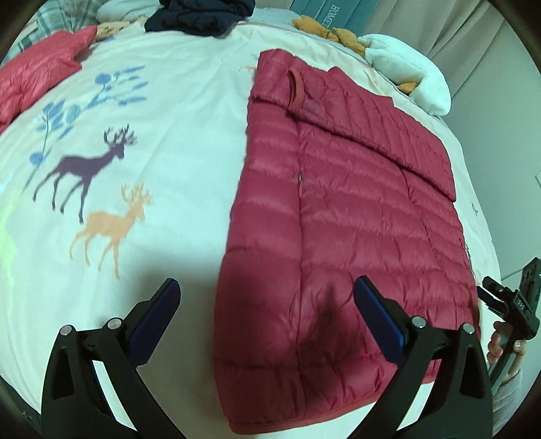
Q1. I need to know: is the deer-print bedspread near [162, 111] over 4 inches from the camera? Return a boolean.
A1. True

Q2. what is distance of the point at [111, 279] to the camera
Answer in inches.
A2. 4.1 inches.

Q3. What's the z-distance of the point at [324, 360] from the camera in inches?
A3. 4.2 inches.

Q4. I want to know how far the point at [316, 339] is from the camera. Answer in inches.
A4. 4.4 inches.

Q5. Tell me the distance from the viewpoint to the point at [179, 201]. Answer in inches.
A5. 5.9 inches.

